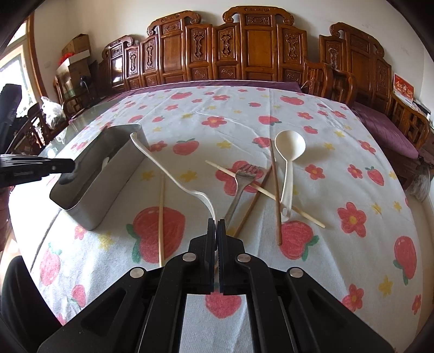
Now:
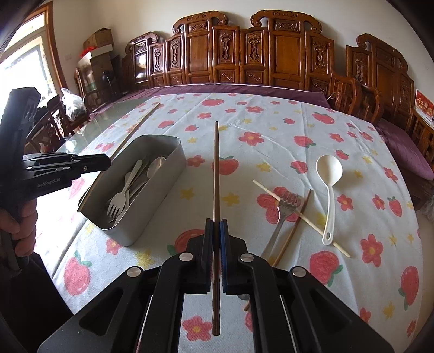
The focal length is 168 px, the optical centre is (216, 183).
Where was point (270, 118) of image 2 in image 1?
[235, 103]
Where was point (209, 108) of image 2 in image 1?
[177, 101]
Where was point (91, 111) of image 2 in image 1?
[70, 118]
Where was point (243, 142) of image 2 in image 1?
[206, 126]
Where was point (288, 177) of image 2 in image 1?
[250, 152]
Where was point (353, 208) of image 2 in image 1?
[325, 177]
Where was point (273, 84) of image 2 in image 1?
[246, 77]
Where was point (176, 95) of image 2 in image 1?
[148, 93]
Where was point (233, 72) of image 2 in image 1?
[207, 69]
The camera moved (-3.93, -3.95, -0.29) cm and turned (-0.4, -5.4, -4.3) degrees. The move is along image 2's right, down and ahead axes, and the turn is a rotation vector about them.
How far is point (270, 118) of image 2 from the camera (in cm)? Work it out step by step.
Match in image 1: (235, 103)
Lens distortion: too large to triangulate
Depth ≈ 42.3 cm
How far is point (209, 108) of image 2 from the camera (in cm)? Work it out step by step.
Match in image 1: (177, 101)
Lens distortion: too large to triangulate
Depth ≈ 50.6 cm
